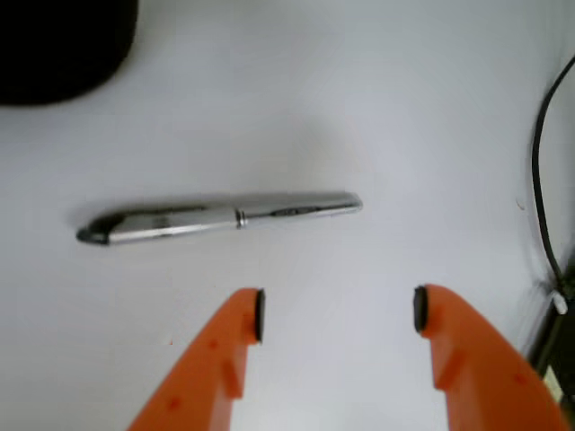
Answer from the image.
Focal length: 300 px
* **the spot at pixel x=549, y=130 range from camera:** 12.6 in.
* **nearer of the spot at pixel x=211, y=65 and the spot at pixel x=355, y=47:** The spot at pixel x=211, y=65.
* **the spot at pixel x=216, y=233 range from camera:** 5.6 in.
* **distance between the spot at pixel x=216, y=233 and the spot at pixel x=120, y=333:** 2.2 in.
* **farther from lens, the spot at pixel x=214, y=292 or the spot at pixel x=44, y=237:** The spot at pixel x=214, y=292.
